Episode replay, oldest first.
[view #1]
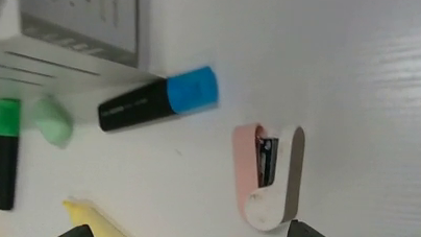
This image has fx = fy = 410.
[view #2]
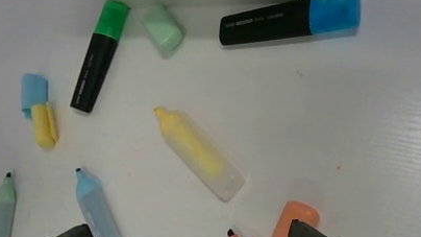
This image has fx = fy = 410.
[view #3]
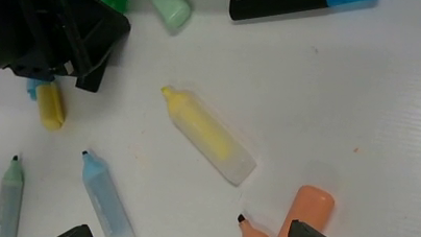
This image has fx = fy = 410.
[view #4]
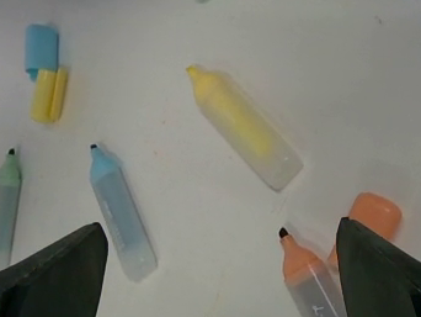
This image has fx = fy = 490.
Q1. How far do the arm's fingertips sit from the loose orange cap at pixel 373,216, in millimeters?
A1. approximately 110 mm

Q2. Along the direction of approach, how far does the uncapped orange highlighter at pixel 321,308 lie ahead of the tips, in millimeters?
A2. approximately 22 mm

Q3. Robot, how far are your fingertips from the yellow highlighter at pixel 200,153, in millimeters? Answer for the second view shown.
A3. approximately 170 mm

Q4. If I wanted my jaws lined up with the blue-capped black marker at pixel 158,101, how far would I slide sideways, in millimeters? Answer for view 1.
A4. 27 mm to the left

